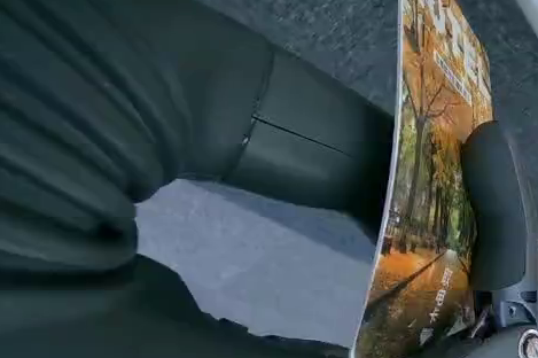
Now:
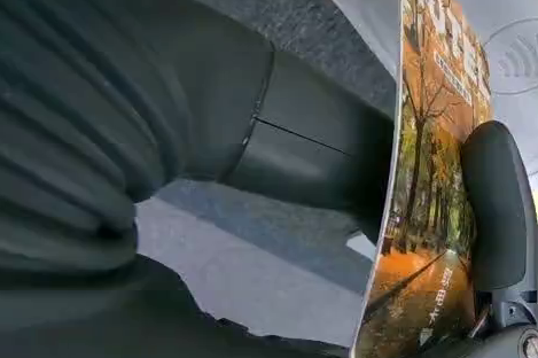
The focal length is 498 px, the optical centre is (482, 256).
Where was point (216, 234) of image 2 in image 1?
[275, 229]
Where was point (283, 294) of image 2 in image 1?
[343, 288]
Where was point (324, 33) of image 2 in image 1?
[370, 11]
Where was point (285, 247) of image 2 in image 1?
[342, 240]
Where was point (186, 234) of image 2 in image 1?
[247, 230]
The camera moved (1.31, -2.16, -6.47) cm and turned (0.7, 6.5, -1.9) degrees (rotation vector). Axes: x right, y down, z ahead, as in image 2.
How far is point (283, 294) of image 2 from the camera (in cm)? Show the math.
Match in image 1: (343, 288)
Lens distortion: small
Corrected for the turn = (343, 288) rotated by (-0.7, -6.5, 1.9) degrees = (279, 290)
Shift in x = 279 - 283 = -4 px, too small to triangulate
Depth by eye ≈ 176.5 cm
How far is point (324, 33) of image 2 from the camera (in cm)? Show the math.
Match in image 1: (370, 11)
Lens distortion: small
Corrected for the turn = (370, 11) rotated by (-0.7, -6.5, 1.9) degrees = (318, 6)
Shift in y = 6 - 33 = -27 px
Pixels from centre = 6 - 256 = -250 px
Depth = (focal length · move down - pixels from centre · move ahead) / shift = (498 · (-2.16) - (-250) · (-6.47)) / (-27) = (-1075.68 - 1617.5) / (-27) = -2693.18 / (-27) = 99.7 cm
